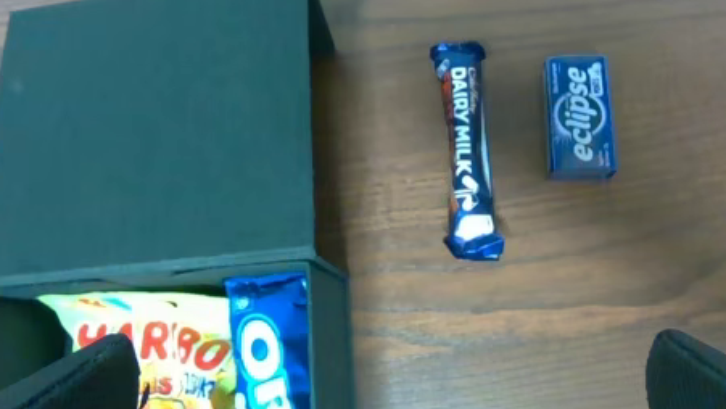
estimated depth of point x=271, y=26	303mm
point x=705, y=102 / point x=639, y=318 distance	147mm
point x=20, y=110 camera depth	319mm
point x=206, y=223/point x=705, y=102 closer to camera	point x=206, y=223
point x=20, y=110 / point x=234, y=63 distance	136mm
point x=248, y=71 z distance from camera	297mm
